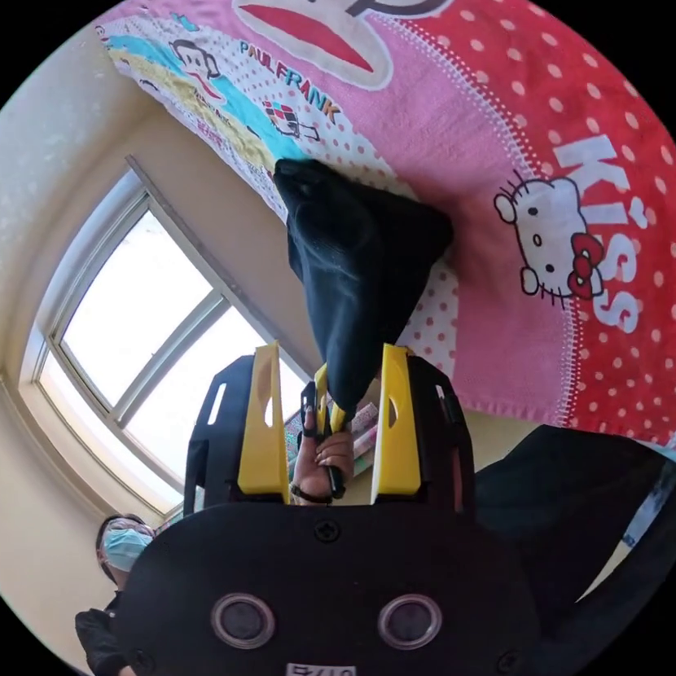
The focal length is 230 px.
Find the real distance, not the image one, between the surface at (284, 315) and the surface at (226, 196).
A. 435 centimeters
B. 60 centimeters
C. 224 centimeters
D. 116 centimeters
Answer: B
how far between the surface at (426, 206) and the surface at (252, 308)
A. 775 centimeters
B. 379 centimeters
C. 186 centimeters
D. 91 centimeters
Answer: D
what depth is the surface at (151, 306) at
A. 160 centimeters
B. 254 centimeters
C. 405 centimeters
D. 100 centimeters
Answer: D
